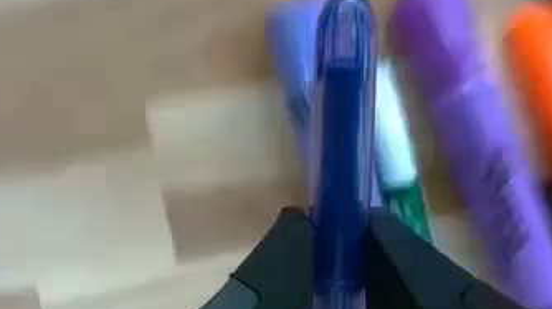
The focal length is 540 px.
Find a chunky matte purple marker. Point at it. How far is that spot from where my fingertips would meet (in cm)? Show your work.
Where the fingertips would meet: at (343, 238), depth ≈ 11.0 cm
Chunky matte purple marker: at (478, 141), depth ≈ 13.0 cm
Ahead = object depth − fingertip depth = 13.0 − 11.0 = 2.0 cm
Right of the fingertips ≈ 3.5 cm
Down from the fingertips ≈ -2.0 cm
Total distance = √(ahead² + right² + down²) = √(2.0² + 3.5² + (-2.0)²) = 4.5 cm
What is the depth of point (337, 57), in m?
0.088
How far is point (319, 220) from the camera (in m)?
0.094
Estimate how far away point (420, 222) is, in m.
0.134
